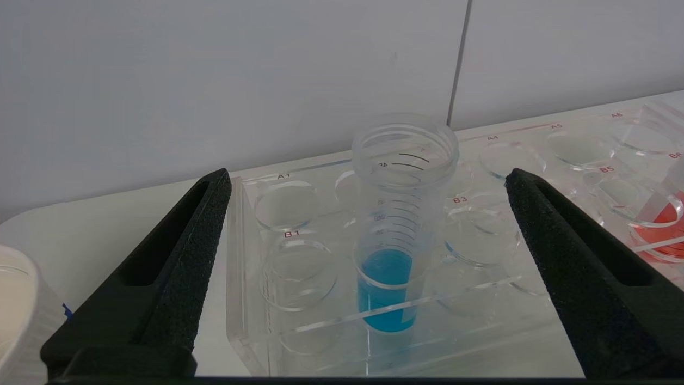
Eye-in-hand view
Q1. What depth would a depth sensor at the camera report for the point at (564, 13)? Answer in a sentence.
A1. The point at (564, 13) lies at roughly 26 cm from the camera.

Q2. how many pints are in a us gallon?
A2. 8 pints

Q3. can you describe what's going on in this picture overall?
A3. a clear rack with labelled round holes sits on a pale surface in front of a plain light wall, holding an open tube with some blue liquid in it. two dark gripper fingers reach in from the left and right, on either side of the tube. there's something red at the right edge and part of a white container at the lower left.

Q4. Estimate the real-world distance between the point at (515, 152) and the point at (37, 49). Answer in a sentence.
A4. The straight-line distance between the point at (515, 152) and the point at (37, 49) is 28 cm.

Q5. Distance from the rack seen at (299, 333) to the point at (564, 13)? Answer in a sentence.
A5. Measured point to point, the point at (564, 13) and the rack seen at (299, 333) are 29 cm apart.

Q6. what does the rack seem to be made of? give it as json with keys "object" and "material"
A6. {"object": "rack", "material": "clear plastic, probably acrylic"}

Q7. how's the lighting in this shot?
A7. fairly dim and soft

Q8. Relative to the camera, is the point at (655, 84) farther off than the rack seen at (299, 333)?
A8. Yes

